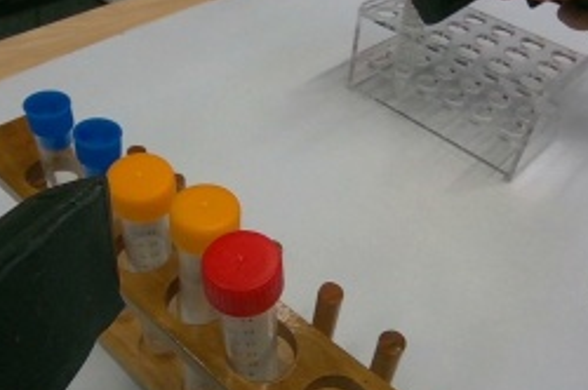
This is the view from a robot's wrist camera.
If the orange-capped tube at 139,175 stays put, which way does the red cap at 243,254 go to reach it, right or left? Return JSON. -> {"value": "left"}
In terms of width, is the red cap at 243,254 larger than 4 cm? Return JSON. -> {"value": false}
With respect to the red cap at 243,254, does the orange-capped tube appear down or up in the frame? Return JSON. -> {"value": "up"}
